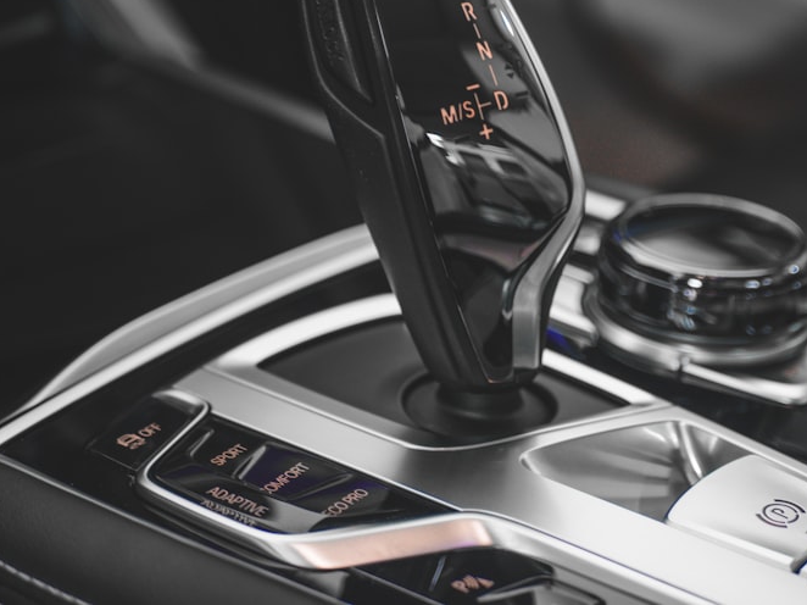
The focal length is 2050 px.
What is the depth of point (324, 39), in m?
0.40
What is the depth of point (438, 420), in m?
0.43
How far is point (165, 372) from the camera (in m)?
0.46
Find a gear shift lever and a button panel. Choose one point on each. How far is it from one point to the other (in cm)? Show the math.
Gear shift lever: at (444, 136), depth: about 39.7 cm
Button panel: at (277, 484), depth: about 40.8 cm
Offset across the image: about 7.7 cm
Depth offset = 40.8 - 39.7 = 1.1 cm
Total distance = sqrt(offset across the image^2 + depth offset^2) = sqrt(7.7^2 + 1.1^2) = 7.8 cm
